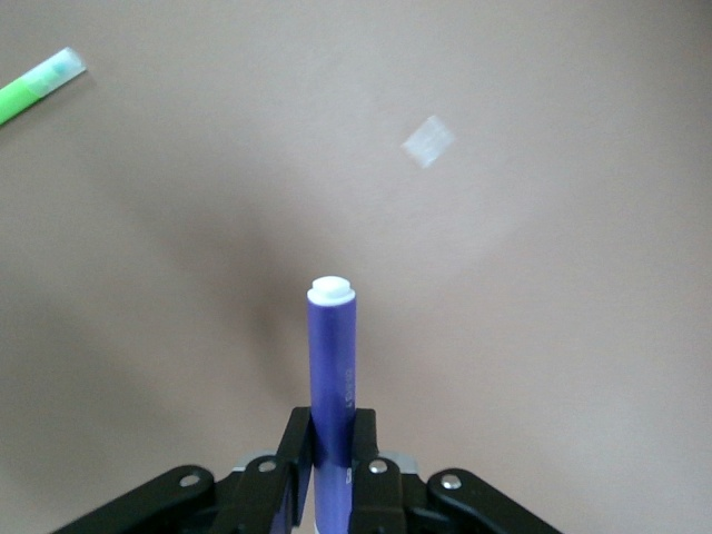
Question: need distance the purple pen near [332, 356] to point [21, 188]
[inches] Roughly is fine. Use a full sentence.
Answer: distance from the purple pen near [332, 356] to point [21, 188] is roughly 11 inches

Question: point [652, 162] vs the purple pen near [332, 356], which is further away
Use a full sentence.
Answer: For point [652, 162] versus the purple pen near [332, 356], the deeper object is point [652, 162].

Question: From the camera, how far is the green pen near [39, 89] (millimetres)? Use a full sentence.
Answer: The depth of the green pen near [39, 89] is 283 millimetres.

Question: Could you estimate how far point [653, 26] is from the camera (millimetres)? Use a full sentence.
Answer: Point [653, 26] sits 297 millimetres from the camera.

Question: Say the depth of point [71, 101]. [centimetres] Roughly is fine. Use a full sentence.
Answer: The camera sees point [71, 101] at a depth of 29 centimetres.

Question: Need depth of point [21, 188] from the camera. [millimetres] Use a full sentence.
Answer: Measured from the camera, point [21, 188] is 298 millimetres away.

